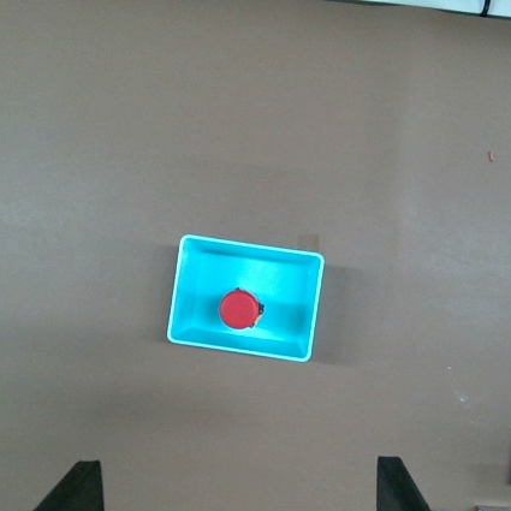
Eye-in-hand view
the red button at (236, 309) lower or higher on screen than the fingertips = higher
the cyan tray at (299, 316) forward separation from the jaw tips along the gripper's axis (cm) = 37.3
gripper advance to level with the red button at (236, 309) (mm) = 298
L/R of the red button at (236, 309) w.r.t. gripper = left
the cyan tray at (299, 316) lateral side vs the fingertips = right
